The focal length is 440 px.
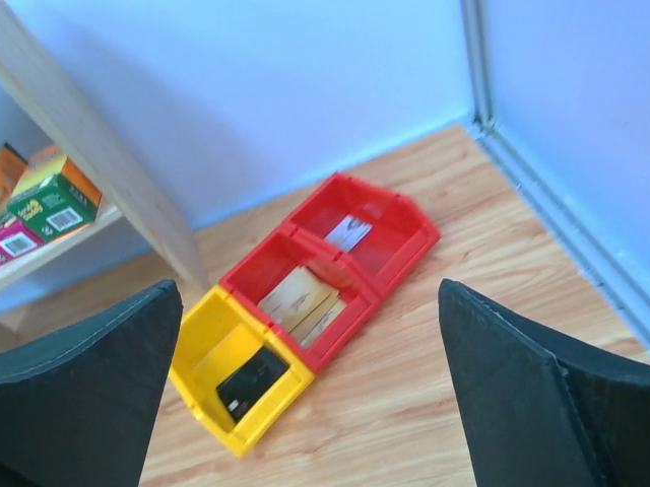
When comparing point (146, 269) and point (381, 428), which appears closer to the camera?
point (381, 428)

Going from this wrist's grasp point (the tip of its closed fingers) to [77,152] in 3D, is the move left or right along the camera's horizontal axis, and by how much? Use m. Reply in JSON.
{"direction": "left", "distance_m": 0.266}

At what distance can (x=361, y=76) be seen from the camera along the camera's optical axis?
2.294 feet

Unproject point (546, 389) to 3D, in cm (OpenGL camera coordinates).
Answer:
(4.0, -2.7, -8.1)

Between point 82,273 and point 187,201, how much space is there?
0.887ft

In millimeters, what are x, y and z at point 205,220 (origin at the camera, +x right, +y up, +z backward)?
(-228, 43, -823)

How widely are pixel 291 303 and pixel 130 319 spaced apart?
19.75 inches

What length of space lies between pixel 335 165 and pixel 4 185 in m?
0.51

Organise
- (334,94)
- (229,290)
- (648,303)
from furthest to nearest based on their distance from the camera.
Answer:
(334,94) → (229,290) → (648,303)

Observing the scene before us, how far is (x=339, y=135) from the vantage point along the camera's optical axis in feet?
2.50

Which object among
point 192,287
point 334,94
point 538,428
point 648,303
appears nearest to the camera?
point 538,428

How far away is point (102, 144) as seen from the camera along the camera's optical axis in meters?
0.57

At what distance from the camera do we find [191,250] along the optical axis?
0.73m

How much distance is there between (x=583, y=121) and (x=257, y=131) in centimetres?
46.9

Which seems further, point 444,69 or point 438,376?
point 444,69

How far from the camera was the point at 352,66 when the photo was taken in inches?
27.03

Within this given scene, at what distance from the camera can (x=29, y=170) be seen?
21.17 inches

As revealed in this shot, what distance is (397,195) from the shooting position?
57.5 cm

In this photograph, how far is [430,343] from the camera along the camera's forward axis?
507 mm

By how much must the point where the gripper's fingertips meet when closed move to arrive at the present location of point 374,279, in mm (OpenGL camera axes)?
(71, -27, -383)

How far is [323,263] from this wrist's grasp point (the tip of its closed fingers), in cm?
42.1

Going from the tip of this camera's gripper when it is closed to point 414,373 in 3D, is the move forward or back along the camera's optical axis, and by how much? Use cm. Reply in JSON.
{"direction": "forward", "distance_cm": 33.9}

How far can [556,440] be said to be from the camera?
0.08 metres

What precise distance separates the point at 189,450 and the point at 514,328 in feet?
1.72

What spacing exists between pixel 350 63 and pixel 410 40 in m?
0.10

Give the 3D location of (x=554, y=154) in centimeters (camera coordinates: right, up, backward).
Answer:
(30.2, 11.7, -58.4)

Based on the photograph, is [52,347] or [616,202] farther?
[616,202]
